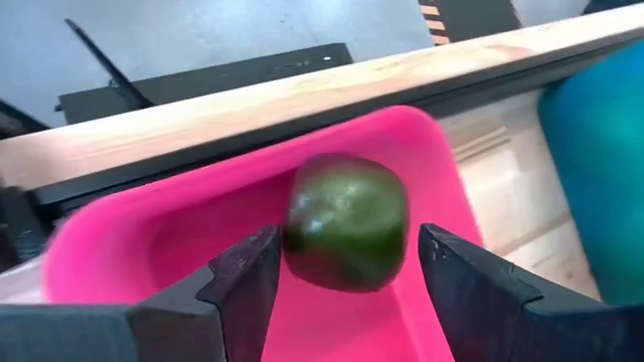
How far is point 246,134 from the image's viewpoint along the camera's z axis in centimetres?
14.6

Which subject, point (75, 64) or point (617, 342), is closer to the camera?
point (617, 342)

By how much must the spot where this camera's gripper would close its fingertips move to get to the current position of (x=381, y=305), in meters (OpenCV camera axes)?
(0.021, 0.046, 0.065)

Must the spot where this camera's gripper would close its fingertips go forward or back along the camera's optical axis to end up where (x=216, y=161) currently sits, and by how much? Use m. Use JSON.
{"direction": "forward", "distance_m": 0.034}

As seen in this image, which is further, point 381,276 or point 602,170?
point 602,170

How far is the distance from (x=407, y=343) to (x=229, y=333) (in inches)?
5.63

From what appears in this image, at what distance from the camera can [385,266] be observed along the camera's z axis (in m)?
0.105

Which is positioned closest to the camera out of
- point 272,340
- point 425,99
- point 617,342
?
point 617,342

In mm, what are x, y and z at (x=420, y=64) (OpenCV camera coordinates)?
(55, -69, 187)

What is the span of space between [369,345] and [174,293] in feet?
0.449

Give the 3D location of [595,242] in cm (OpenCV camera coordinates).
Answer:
(18.4, 4.0, 21.9)

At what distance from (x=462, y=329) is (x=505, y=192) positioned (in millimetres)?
160

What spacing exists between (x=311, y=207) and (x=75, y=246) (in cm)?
7.2

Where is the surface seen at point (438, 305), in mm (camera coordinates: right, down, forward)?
(32, 34, 91)

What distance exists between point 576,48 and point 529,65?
46mm

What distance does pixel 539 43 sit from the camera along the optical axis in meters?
0.219

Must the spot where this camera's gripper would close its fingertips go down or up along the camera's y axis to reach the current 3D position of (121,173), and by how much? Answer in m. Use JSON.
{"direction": "up", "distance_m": 0.023}

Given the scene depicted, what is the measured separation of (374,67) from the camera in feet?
0.594

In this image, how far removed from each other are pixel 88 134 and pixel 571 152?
0.904ft

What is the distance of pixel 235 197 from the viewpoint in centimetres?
15.4

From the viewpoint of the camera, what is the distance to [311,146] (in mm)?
120

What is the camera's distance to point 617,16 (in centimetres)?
25.5

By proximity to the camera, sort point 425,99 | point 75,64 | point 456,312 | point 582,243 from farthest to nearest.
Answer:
point 75,64, point 582,243, point 425,99, point 456,312

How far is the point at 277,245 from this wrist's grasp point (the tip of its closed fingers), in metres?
0.027

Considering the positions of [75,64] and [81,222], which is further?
[75,64]

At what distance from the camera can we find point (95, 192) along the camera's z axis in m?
0.128

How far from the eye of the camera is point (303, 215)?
10.5 centimetres
